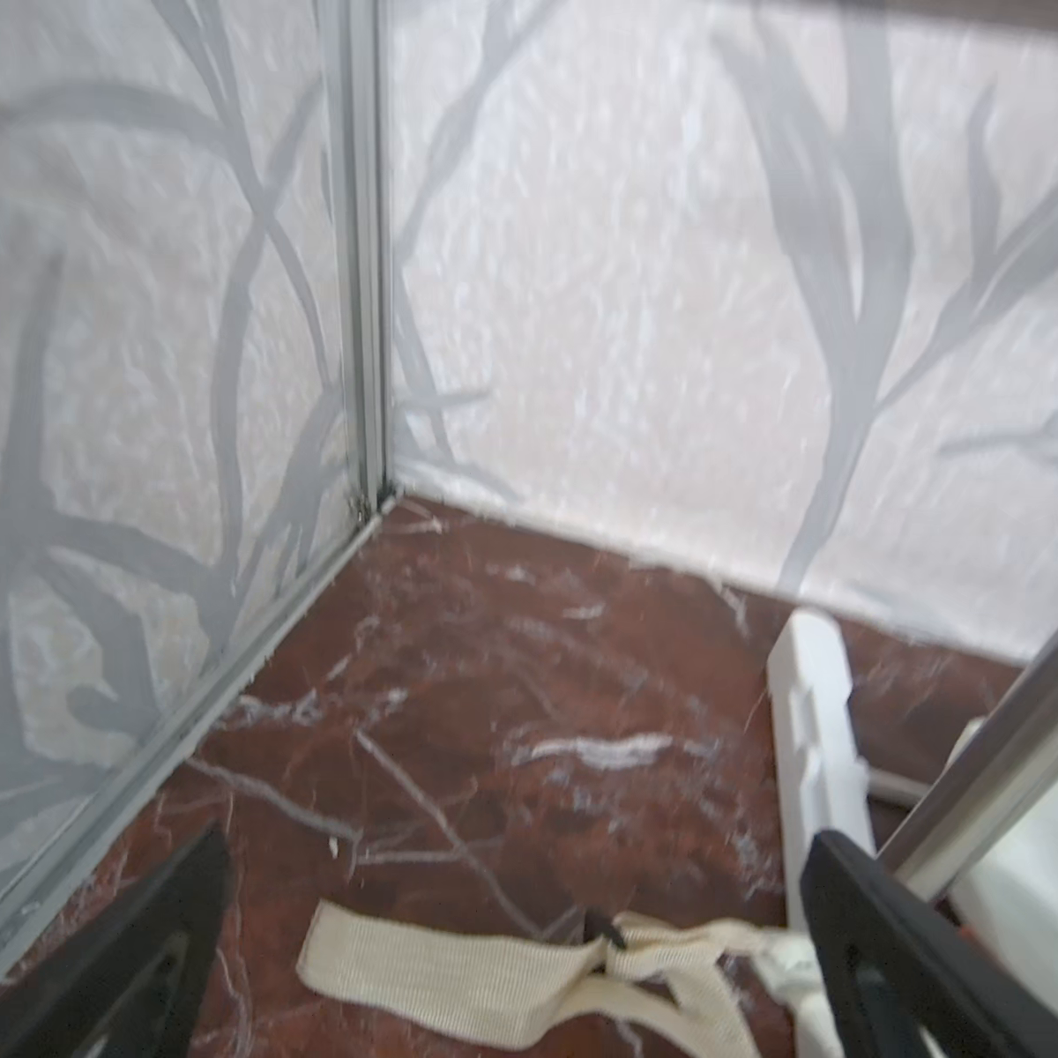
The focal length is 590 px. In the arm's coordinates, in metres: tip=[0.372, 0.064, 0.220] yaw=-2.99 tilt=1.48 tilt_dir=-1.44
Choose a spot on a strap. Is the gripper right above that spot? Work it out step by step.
Strap: at (491, 989)
Where the gripper would land: below the image
Offset right in the image ≈ 0.016 m
Offset up in the image ≈ 0.053 m
Image right, in the arm's axes = (cos(yaw), sin(yaw)) = (cos(-2.99), sin(-2.99)) = (-0.989, -0.151)
Image up, in the arm's axes = (-sin(yaw), cos(yaw)) = (0.151, -0.989)
Move = offset right · image right + offset up · image up = 0.016 · (-0.989, -0.151) + 0.053 · (0.151, -0.989) = (-0.008, -0.055) m
Target = tip + move = (0.372, 0.064) + (-0.008, -0.055) = (0.364, 0.009) m
Distance to move = √((-0.008)² + (-0.055)²) = 0.056 m
Lined up (within 0.02 m)? 0.056 ≥ 0.02, so no
